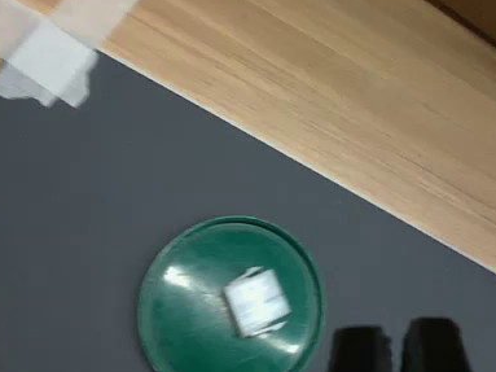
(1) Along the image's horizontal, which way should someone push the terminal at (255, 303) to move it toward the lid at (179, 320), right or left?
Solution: left
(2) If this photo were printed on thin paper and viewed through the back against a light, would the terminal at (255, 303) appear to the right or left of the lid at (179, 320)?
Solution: left
